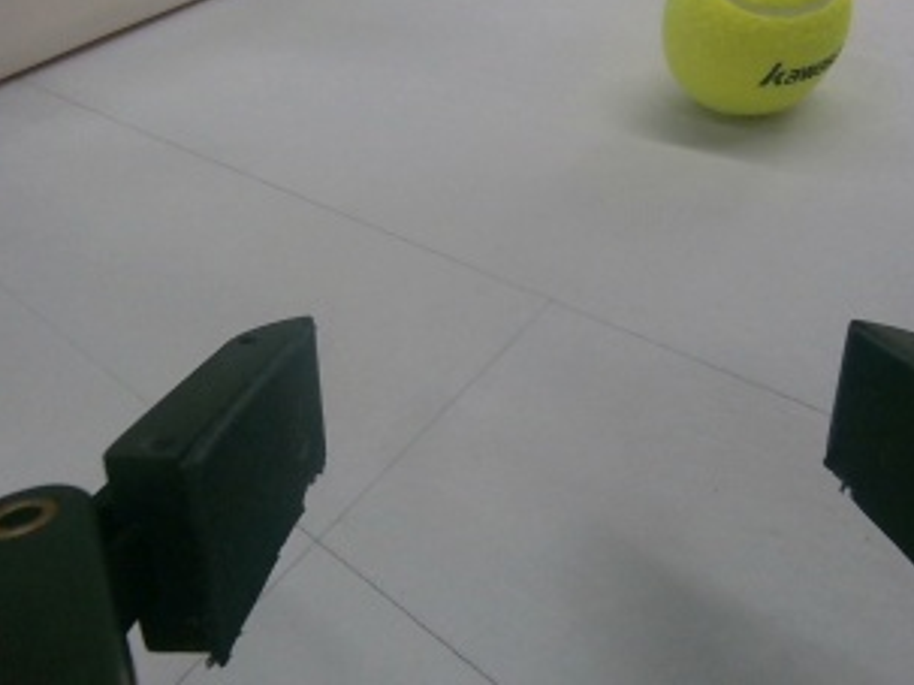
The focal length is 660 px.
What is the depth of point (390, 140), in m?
0.276
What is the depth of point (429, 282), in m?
0.207
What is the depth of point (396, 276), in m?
0.211
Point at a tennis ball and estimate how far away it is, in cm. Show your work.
Position in the image: (758, 13)
Edge pixels: (665, 37), (843, 37)
Apparent span = 843 - 665 = 178 px
True span ≈ 6.0 cm
Depth = focal length * true span / apparent span = 660 * 6.0 / 178 = 22.2 cm
